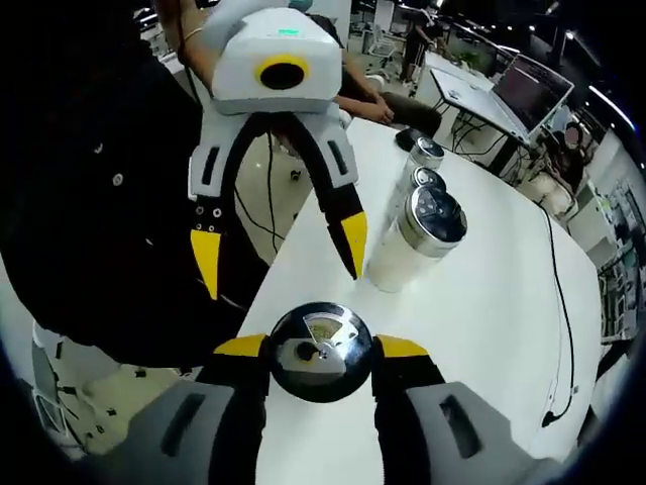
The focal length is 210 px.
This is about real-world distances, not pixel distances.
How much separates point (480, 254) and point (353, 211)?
10.44 inches

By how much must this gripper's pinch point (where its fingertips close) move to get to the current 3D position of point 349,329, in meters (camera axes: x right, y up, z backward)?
(0.004, 0.009, 0.022)

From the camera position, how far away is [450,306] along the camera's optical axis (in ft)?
0.746

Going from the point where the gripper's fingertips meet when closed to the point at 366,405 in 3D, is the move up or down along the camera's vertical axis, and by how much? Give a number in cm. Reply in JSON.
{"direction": "down", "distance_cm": 11.7}

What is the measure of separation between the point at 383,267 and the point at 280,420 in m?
0.196

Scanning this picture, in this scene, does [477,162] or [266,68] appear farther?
[477,162]

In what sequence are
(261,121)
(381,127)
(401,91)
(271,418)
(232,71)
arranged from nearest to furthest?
(232,71) → (261,121) → (271,418) → (381,127) → (401,91)

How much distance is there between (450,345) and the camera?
203mm

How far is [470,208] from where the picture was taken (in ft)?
1.019

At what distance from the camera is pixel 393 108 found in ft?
2.614

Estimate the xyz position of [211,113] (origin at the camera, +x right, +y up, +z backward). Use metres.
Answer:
(-0.072, 0.086, -0.109)

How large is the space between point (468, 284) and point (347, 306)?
18.1 centimetres

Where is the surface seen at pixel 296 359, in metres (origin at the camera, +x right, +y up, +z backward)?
(-0.012, -0.058, -0.094)

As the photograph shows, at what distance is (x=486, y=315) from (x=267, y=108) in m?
0.344

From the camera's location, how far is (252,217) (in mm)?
1227

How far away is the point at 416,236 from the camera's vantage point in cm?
14.0

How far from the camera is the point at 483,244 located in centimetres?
27.6

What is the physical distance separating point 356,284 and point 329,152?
0.154 m

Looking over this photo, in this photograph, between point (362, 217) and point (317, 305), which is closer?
point (317, 305)

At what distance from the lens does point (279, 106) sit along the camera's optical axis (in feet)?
0.370

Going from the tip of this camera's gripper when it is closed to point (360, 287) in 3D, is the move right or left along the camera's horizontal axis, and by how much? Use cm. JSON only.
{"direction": "right", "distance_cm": 3.5}

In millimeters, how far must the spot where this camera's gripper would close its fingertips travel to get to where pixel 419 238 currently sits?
83

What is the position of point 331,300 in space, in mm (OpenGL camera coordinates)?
(13, -65, -229)

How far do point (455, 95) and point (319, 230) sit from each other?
472 millimetres

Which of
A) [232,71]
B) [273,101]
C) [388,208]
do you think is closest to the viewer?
[232,71]

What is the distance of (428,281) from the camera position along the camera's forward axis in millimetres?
244
